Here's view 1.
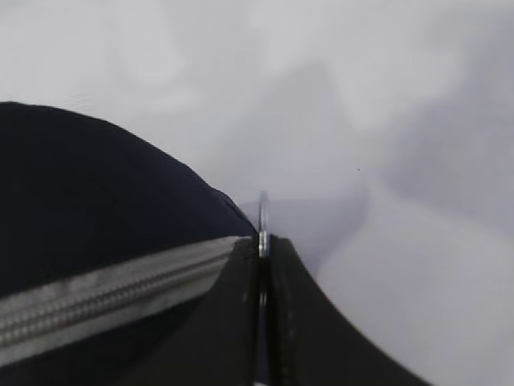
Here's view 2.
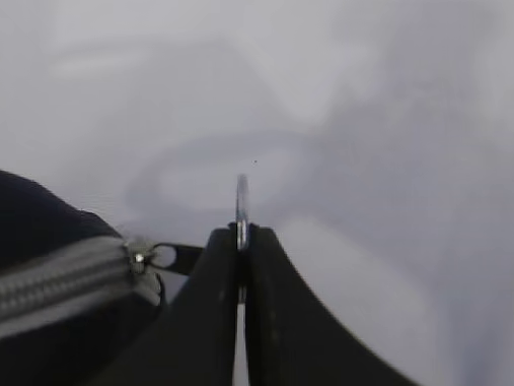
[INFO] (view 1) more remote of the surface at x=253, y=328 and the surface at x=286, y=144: the surface at x=286, y=144
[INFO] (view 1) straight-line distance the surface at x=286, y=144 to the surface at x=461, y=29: 0.177 m
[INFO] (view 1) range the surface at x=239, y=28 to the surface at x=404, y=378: 0.395 m
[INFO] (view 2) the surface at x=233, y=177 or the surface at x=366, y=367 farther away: the surface at x=233, y=177
